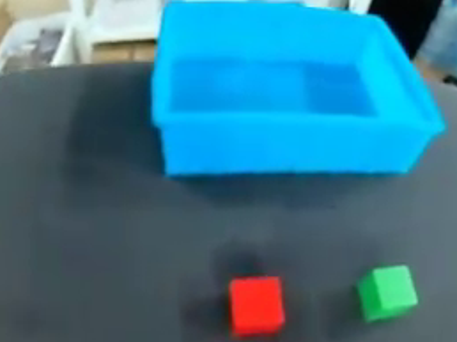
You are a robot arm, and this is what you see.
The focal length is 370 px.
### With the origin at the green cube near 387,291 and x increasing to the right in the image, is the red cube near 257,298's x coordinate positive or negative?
Negative

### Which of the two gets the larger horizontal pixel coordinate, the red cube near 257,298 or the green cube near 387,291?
The green cube

